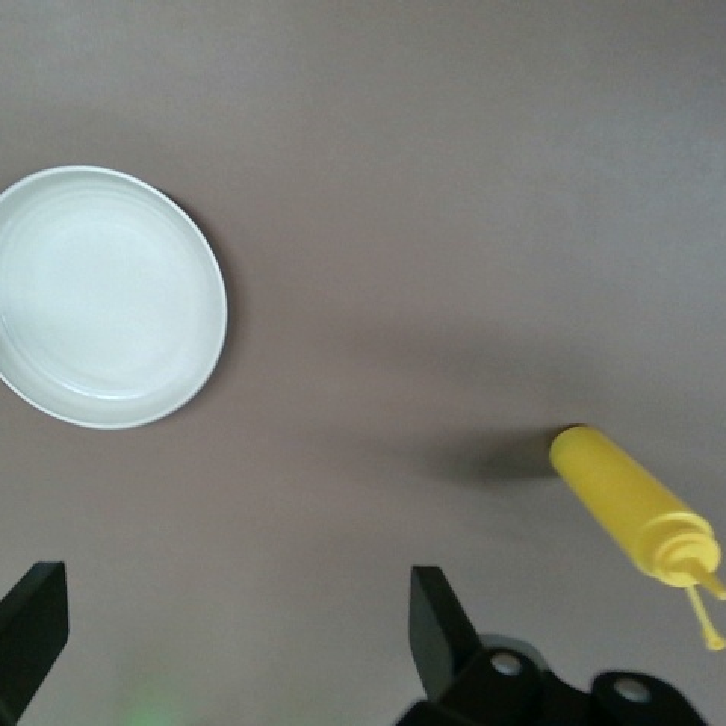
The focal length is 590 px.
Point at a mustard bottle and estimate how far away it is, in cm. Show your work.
Location: (636, 507)
Endpoints: (627, 553), (683, 504)
Apparent span = √((683 - 627)² + (553 - 504)²) = 74 px
Real span ≈ 4.5 cm
Distance from the camera = focal length · real span / apparent span = 590 · 4.5 / 74 = 35.9 cm
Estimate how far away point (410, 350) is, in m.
0.460
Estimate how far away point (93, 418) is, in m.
0.467
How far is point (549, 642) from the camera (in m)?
0.547
